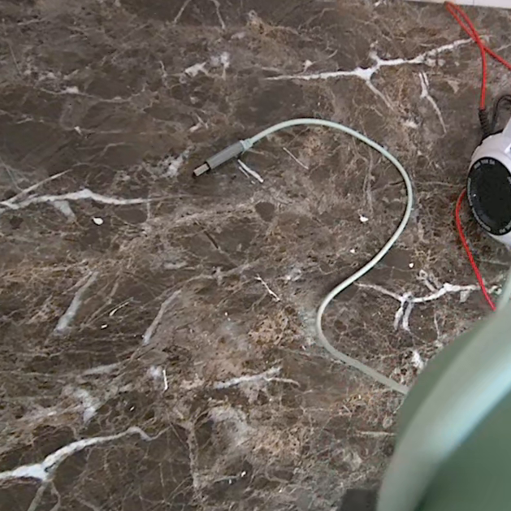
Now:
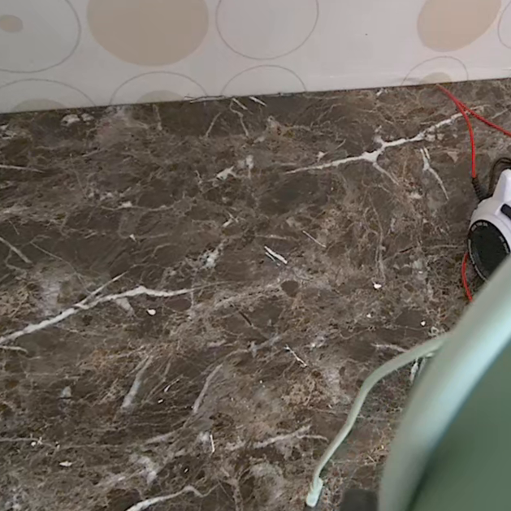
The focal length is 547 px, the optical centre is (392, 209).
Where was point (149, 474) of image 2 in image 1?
[86, 410]
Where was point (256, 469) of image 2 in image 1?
[215, 412]
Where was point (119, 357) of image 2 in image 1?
[55, 271]
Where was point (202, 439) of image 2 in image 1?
[153, 374]
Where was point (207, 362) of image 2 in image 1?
[163, 286]
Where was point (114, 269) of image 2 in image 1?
[52, 165]
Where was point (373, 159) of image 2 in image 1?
[366, 77]
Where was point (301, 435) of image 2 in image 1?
[270, 378]
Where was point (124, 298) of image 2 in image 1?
[64, 201]
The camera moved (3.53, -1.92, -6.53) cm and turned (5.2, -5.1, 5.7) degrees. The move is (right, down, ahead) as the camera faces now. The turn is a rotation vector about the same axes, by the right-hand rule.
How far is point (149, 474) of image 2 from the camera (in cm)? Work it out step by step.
Match in image 1: (86, 410)
Lens distortion: small, but non-square pixels can throw off triangulation
Depth by eye ≈ 41.7 cm
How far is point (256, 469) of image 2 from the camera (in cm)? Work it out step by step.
Match in image 1: (215, 412)
Lens distortion: small, but non-square pixels can throw off triangulation
Depth by eye ≈ 43.8 cm
